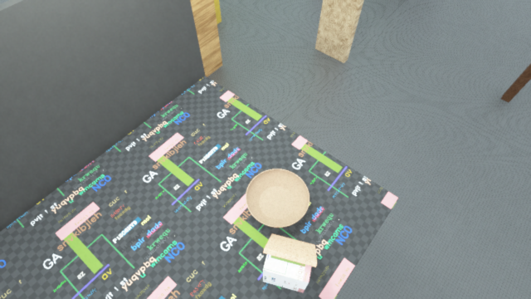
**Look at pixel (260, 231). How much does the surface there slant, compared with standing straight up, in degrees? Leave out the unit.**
90

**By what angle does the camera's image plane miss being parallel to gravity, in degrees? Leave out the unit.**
56

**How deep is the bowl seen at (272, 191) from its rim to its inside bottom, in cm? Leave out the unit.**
4

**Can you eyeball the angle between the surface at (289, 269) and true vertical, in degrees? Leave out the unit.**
90

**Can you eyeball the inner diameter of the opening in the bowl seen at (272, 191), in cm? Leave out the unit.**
16

